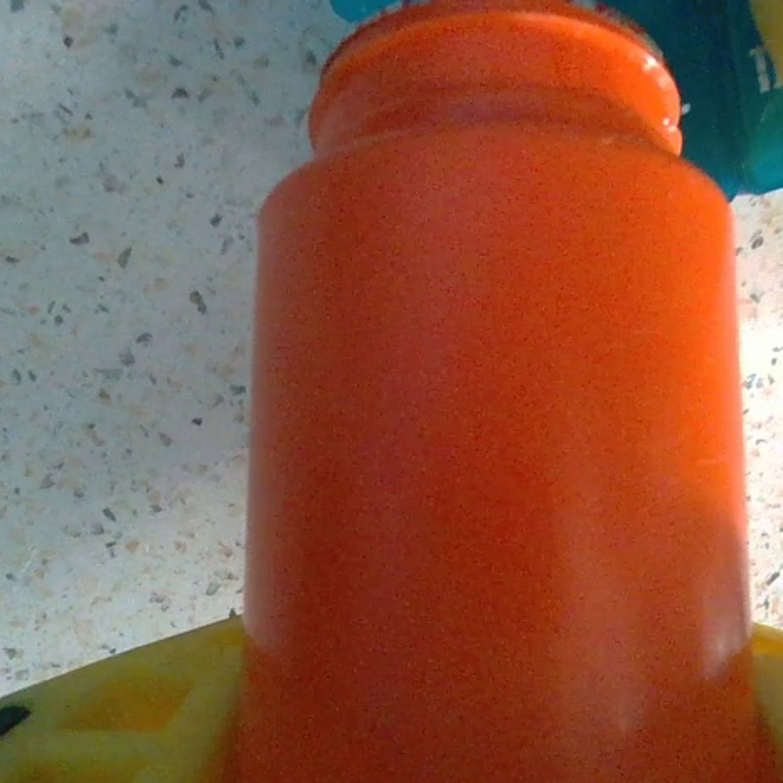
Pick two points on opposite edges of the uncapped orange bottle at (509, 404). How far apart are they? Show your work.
Actual span ≈ 4.8 cm
Edge pixels: (253, 404), (741, 404)
Span in pixels = 741 − 253 = 488 px
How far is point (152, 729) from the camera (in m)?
0.066
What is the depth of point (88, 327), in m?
0.119
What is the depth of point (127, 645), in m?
0.135
